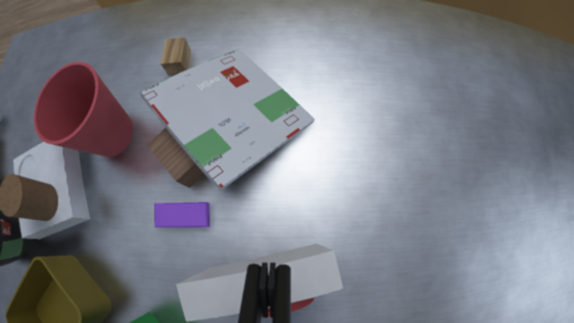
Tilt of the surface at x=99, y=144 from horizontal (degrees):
83
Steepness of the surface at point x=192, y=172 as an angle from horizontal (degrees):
89
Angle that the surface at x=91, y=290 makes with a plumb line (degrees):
0
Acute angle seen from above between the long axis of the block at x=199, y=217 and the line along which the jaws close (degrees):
3
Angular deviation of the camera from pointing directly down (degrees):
13
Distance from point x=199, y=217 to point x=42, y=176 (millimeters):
187
